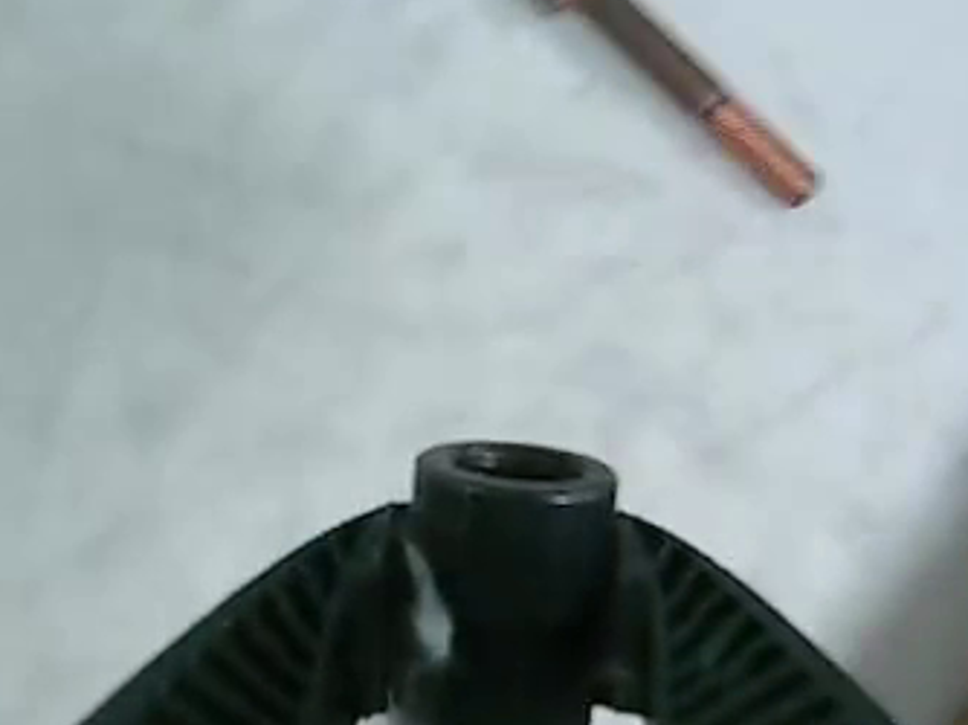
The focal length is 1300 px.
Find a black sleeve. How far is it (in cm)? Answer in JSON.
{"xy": [499, 642], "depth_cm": 12.2}
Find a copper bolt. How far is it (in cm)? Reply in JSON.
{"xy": [673, 65], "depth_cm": 25.2}
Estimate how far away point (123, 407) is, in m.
0.23
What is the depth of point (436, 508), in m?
0.12
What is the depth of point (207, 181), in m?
0.24
